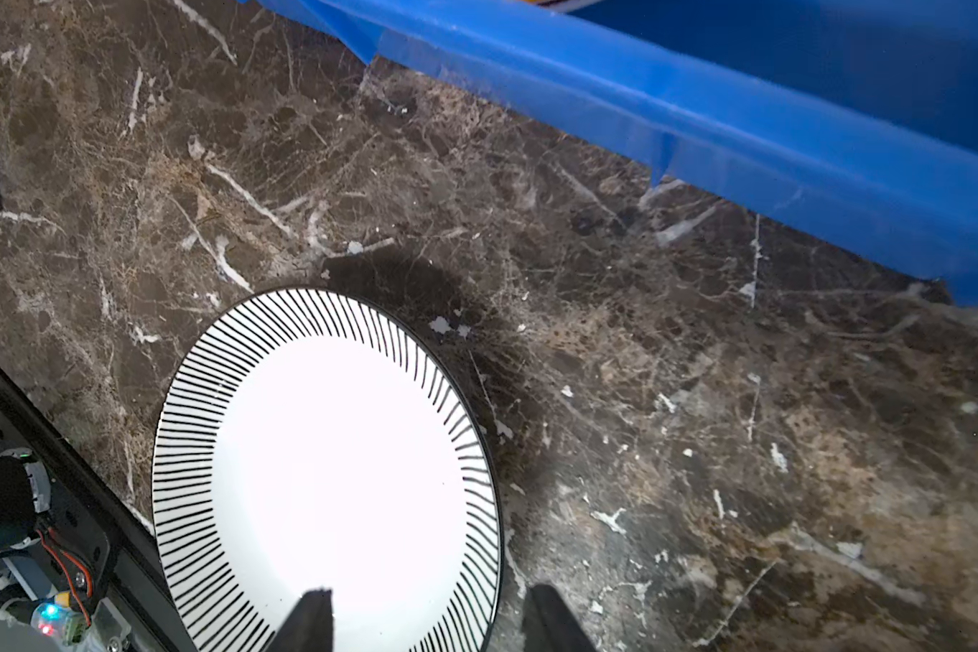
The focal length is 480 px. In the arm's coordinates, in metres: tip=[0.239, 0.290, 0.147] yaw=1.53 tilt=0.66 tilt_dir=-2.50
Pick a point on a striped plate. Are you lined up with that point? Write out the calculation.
Striped plate: at (322, 472)
Going straight down, the gripper lands at: (556, 466)
Offset right in the picture ≈ -0.119 m
Offset up in the picture ≈ -0.011 m
Picture right, in the arm's axes = (cos(yaw), sin(yaw)) = (cos(1.53), sin(1.53)) = (0.041, 0.999)
Picture up, in the arm's axes = (-sin(yaw), cos(yaw)) = (-0.999, 0.041)
Move = offset right × picture right + offset up × picture up = -0.119 × (0.041, 0.999) + (-0.011) × (-0.999, 0.041) = (0.006, -0.119) m
New position = tip + move = (0.239, 0.290) + (0.006, -0.119) = (0.245, 0.171) m
Distance to move = √(0.006² + (-0.119)²) = 0.119 m
Lined up (within 0.02 m)? 0.119 ≥ 0.02, so no
